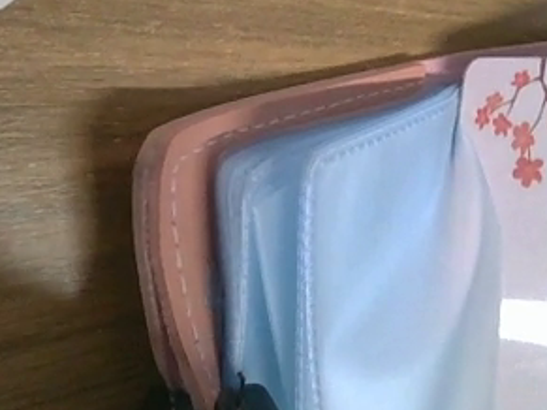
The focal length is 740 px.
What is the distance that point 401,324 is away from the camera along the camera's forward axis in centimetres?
11.5

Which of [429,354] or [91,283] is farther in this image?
[429,354]

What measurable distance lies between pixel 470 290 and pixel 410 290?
0.72 inches

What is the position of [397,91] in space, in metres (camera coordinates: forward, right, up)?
(0.114, 0.019, 0.017)

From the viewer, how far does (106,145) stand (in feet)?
0.266

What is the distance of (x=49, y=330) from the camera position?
0.268ft

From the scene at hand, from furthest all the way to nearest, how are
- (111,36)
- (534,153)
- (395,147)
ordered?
(534,153) → (395,147) → (111,36)

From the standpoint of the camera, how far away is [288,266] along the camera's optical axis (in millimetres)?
94

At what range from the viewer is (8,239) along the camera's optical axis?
75 millimetres

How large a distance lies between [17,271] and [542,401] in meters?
0.114

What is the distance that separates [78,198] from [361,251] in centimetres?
4.3

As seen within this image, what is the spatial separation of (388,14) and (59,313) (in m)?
0.065

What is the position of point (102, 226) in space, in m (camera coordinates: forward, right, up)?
(0.083, -0.020, -0.002)

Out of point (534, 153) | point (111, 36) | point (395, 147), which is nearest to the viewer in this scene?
point (111, 36)

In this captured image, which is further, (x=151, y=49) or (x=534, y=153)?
(x=534, y=153)

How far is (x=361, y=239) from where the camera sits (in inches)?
4.13

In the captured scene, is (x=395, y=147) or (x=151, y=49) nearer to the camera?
(x=151, y=49)

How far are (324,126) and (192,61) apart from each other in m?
0.021

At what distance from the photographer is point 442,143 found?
11.9 centimetres

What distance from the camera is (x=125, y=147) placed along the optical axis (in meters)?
0.083

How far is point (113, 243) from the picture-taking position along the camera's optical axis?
0.085 metres

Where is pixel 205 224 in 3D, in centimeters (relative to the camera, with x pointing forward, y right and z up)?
(8.9, -0.8, -0.2)

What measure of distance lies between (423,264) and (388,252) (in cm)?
1.0
